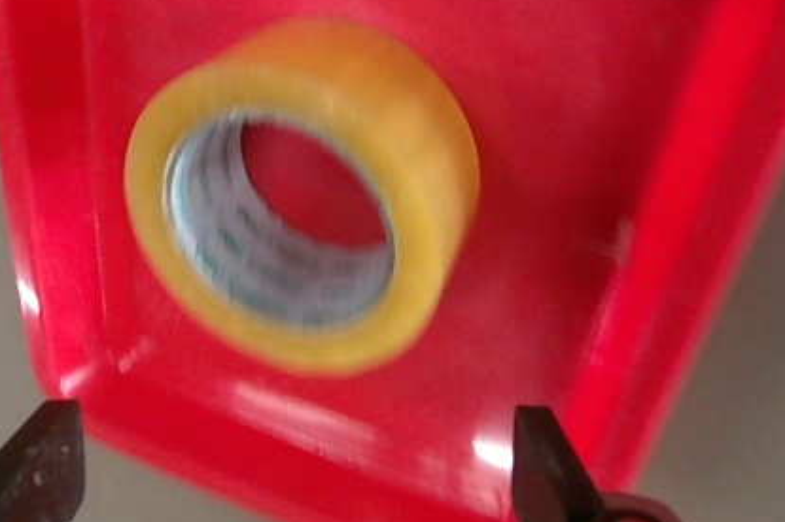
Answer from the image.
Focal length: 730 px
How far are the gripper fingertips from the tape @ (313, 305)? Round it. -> 10 centimeters.
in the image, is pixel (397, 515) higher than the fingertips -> No.
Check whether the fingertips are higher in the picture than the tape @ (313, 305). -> No.
